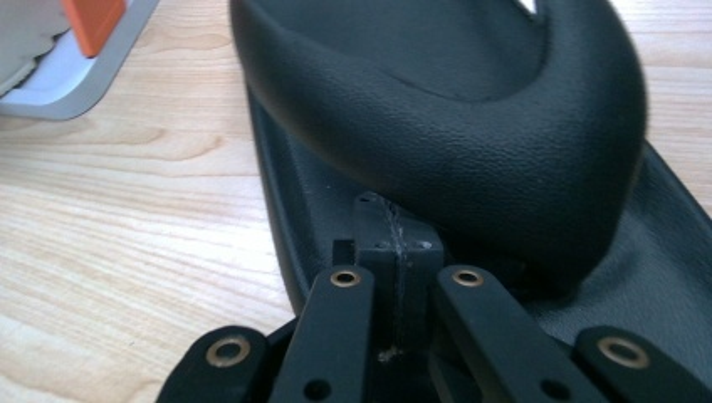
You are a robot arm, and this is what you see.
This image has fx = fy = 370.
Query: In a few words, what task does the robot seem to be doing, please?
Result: Handling a slipper
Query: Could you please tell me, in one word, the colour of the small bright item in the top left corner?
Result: Orange
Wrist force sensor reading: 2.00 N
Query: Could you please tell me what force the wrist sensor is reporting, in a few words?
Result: 2.00 N
Query: i need the depth for the footbed near (309, 192)
(in inches)
Result: 5.1
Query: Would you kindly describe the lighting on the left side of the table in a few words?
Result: Bright, with a pale glare
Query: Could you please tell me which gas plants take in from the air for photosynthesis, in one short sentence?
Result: Plants take in carbon dioxide for photosynthesis.
